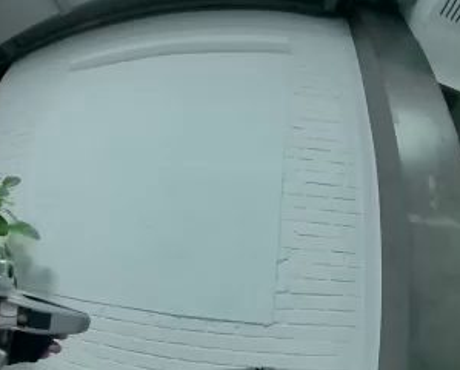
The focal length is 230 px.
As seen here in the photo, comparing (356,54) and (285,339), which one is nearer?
(285,339)

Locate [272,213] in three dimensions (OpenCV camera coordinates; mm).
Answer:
(187, 120, 1002)

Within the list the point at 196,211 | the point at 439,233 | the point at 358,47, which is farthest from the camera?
the point at 358,47

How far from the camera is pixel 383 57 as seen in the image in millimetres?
1130

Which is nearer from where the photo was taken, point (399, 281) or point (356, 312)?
point (399, 281)

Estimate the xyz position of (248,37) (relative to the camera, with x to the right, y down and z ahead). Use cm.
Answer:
(10.5, -103.2, 159.6)

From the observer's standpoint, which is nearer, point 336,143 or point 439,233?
point 439,233

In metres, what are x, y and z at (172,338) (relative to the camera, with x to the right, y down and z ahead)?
(-0.251, 0.603, 0.803)

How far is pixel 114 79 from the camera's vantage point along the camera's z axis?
159.7 cm

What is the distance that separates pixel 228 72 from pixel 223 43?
30.5 centimetres

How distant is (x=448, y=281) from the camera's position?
0.57m

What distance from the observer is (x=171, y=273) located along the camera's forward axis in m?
0.93

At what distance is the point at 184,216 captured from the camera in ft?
3.42

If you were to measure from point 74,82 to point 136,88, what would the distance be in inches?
25.49

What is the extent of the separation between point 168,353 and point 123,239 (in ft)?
1.79

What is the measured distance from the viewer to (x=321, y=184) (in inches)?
41.22

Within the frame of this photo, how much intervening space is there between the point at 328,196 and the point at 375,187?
24.0 centimetres

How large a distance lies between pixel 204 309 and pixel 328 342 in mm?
532

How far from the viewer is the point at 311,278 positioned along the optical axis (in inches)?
33.58

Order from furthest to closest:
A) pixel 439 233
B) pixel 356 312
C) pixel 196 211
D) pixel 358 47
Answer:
pixel 358 47
pixel 196 211
pixel 356 312
pixel 439 233

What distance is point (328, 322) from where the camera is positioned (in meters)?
0.76

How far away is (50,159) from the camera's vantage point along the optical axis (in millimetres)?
1345

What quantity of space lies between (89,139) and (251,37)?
1.23m
